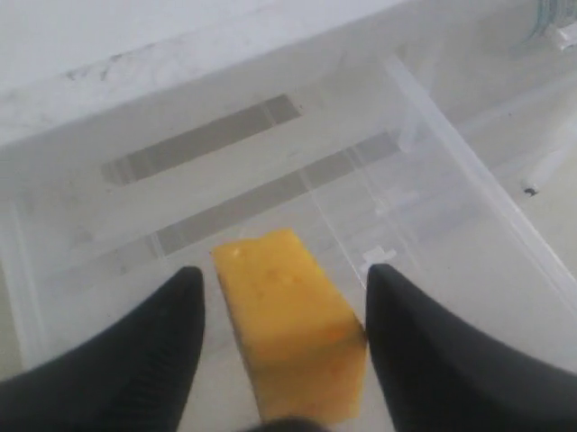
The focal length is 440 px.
The scene depth at the point at (165, 123) is 12.8 centimetres.
Comparing how far the point at (134, 256) and the point at (325, 26) are from the camera, the farther is the point at (134, 256).
The image puts the point at (346, 32) at a depth of 14.0 centimetres.
Comparing the point at (151, 175) with the point at (66, 105), the object at greater depth is the point at (151, 175).
